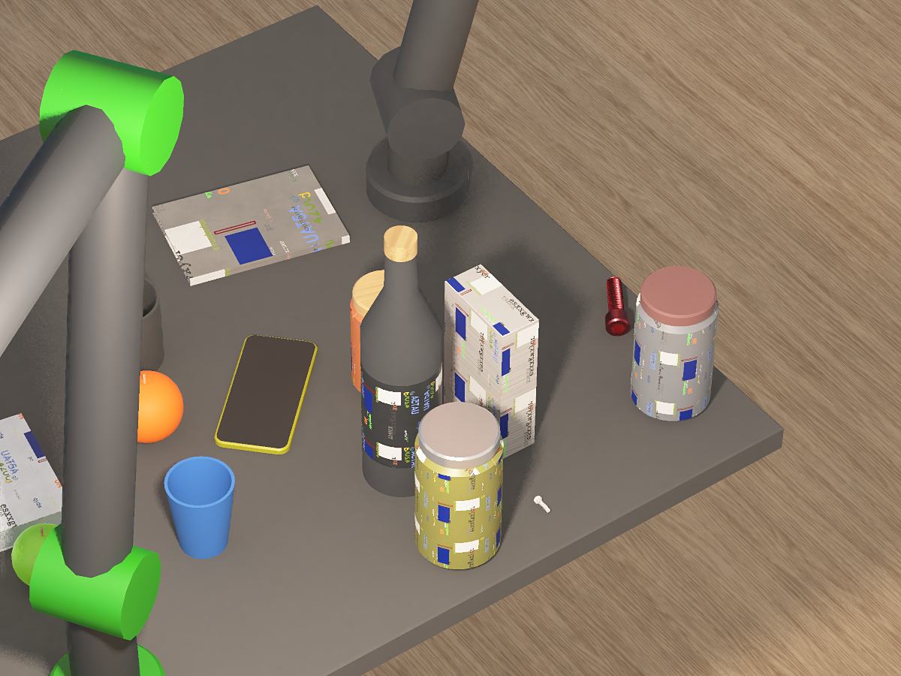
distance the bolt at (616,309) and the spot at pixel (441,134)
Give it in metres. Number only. 0.26
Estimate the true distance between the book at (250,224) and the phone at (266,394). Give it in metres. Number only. 0.25
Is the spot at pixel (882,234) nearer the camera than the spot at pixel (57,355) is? No
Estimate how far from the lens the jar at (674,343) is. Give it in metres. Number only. 2.94
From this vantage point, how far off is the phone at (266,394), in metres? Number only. 3.03
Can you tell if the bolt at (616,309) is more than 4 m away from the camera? No
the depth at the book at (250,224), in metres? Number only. 3.21
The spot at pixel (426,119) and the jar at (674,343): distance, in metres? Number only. 0.38
